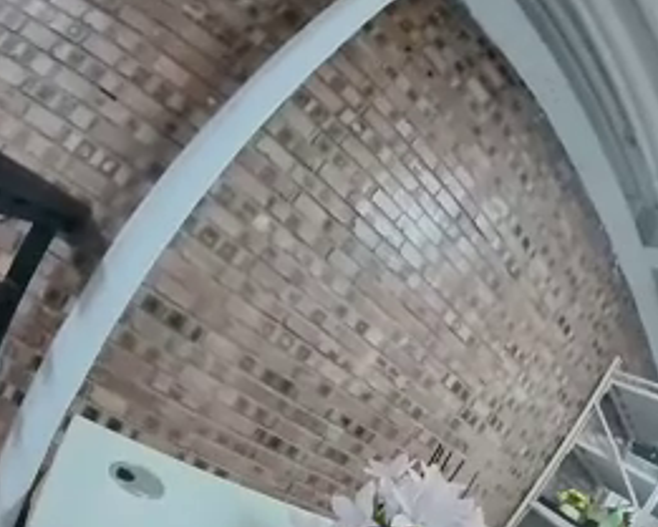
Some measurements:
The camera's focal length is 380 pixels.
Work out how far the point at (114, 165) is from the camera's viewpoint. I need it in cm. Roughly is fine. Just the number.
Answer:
98
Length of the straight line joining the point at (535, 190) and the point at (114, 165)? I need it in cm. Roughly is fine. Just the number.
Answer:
151
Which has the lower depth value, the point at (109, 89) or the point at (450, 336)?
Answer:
point at (109, 89)
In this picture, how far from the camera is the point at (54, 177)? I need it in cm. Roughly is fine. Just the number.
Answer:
92
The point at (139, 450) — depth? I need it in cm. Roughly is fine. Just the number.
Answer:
41
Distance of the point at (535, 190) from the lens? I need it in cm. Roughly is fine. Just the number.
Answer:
154
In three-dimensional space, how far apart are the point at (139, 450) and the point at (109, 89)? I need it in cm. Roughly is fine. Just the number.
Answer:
96
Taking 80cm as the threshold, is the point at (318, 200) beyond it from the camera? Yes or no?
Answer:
yes
